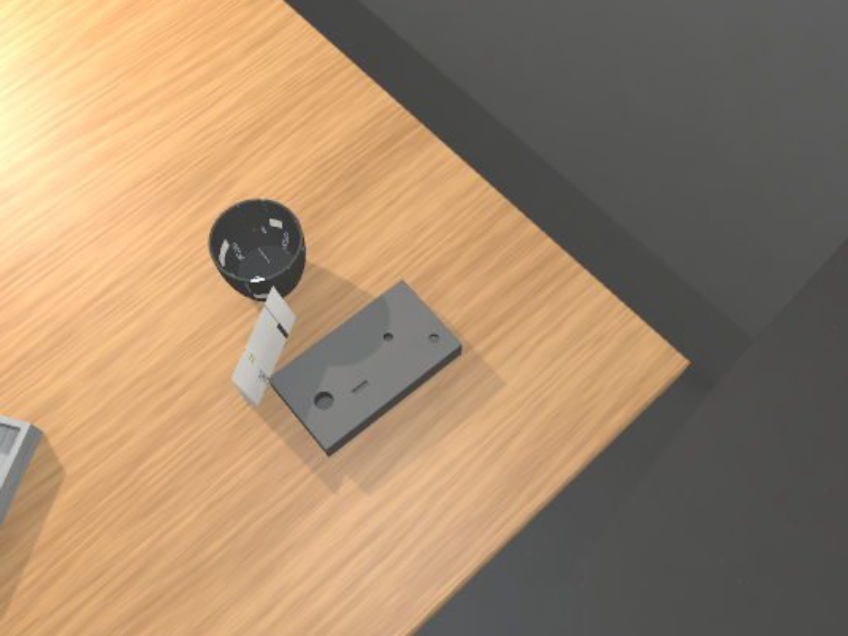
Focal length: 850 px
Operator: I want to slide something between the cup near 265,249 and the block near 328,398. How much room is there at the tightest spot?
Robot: 5cm
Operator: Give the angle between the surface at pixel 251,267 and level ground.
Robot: 0°
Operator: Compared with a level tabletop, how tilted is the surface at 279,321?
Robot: 78°
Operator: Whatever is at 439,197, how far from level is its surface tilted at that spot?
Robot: 0°
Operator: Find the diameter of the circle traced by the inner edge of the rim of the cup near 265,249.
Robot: 7cm
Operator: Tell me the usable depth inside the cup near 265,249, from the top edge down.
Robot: 5cm
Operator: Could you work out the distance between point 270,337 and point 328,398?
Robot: 6cm
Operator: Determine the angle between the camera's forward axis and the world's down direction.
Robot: 24°
